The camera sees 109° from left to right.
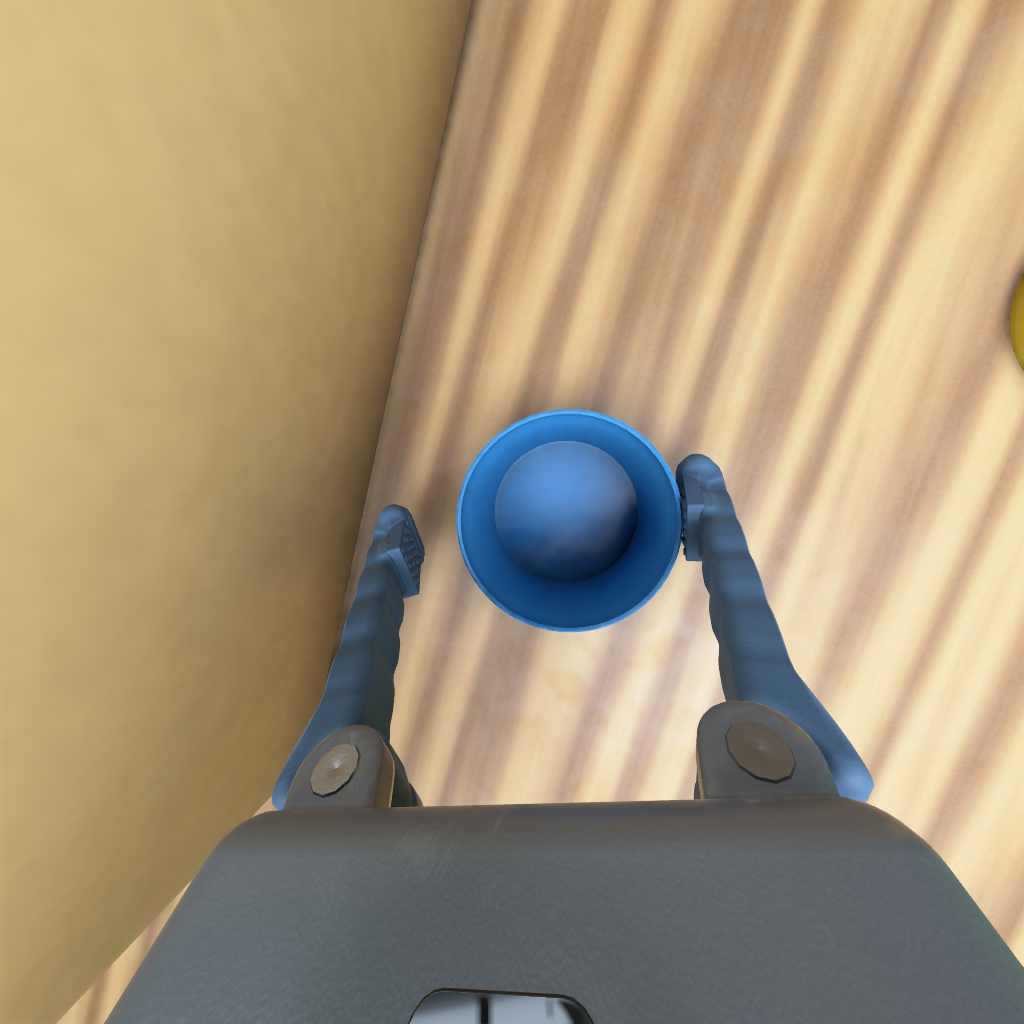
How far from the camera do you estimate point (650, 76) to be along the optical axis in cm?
18.4

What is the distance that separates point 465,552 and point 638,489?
3.86 inches

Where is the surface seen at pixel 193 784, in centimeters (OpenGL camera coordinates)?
(-13.0, -11.1, -14.6)

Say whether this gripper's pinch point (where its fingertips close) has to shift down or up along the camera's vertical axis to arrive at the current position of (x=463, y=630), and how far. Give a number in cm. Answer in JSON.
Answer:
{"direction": "down", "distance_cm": 7.4}

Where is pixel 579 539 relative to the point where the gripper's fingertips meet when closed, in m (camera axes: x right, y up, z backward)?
(0.025, -0.017, -0.027)

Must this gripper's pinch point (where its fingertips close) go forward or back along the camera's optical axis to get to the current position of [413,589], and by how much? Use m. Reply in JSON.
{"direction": "back", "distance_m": 0.021}

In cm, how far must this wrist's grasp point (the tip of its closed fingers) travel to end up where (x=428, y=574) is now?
8.7

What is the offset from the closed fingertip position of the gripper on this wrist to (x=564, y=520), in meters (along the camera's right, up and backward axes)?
(0.016, -0.006, -0.027)

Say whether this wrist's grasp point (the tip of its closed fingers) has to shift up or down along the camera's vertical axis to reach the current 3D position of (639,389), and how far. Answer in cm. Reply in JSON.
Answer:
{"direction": "up", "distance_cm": 6.5}

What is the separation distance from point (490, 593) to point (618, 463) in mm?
102

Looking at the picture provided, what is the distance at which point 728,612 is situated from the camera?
0.087 meters

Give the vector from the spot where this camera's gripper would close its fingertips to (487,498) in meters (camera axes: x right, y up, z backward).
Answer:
(-0.026, 0.006, -0.012)

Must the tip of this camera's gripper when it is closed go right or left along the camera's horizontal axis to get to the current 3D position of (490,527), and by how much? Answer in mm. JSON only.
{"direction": "left", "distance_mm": 25}

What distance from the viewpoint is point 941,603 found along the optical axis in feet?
0.595

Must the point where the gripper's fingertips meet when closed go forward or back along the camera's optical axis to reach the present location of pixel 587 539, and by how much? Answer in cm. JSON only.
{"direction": "forward", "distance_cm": 2.6}

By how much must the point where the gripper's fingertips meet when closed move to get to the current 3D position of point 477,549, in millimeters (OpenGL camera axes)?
(-29, -19, 12)

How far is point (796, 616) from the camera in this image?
191 millimetres

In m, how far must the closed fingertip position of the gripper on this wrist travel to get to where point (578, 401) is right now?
0.069

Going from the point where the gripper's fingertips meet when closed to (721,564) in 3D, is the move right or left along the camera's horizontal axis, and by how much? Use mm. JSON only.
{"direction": "right", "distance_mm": 46}

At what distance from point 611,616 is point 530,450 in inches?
3.97
